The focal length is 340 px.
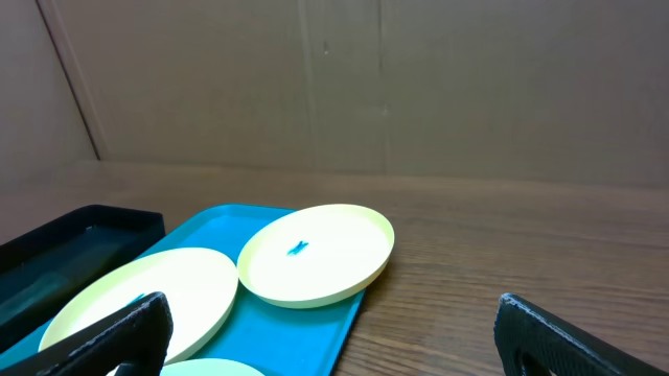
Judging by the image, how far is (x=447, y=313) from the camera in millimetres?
323

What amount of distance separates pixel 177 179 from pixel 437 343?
643 millimetres

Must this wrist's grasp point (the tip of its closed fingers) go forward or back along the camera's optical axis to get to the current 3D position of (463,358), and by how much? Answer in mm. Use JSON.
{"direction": "forward", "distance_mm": 183}

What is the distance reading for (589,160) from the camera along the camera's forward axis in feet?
1.696

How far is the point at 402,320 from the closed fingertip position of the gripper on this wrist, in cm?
25.5

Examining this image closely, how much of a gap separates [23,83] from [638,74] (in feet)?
4.152

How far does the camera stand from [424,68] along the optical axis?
1.801 feet

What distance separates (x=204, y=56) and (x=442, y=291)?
2.095 ft

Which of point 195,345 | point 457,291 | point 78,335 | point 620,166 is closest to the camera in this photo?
point 78,335

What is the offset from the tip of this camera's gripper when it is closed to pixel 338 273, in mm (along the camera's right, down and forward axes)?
(8, 61, 283)

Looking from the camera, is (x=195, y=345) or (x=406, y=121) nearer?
(x=195, y=345)

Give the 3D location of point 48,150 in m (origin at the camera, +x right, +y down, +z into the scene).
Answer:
(-0.776, -0.098, 0.921)

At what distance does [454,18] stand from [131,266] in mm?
560

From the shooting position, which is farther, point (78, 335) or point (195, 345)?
point (195, 345)

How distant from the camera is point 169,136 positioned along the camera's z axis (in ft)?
2.735

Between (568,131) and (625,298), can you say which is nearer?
(625,298)

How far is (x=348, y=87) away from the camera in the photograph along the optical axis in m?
0.609

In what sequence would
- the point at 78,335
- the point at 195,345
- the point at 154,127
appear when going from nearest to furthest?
the point at 78,335
the point at 195,345
the point at 154,127

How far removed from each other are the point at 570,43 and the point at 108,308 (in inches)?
26.48

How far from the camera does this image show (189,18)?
672 millimetres

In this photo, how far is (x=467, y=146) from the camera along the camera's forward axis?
575 millimetres

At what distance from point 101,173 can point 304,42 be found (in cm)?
61.4

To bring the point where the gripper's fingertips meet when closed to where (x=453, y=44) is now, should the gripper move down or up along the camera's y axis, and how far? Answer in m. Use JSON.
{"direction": "up", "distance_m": 0.254}

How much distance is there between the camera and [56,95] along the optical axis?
0.923 meters

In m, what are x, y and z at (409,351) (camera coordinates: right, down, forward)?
(0.067, 0.142, 0.291)

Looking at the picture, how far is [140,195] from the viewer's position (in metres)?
0.678

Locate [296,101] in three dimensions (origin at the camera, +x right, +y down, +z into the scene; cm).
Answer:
(-6.8, -16.5, 66.1)
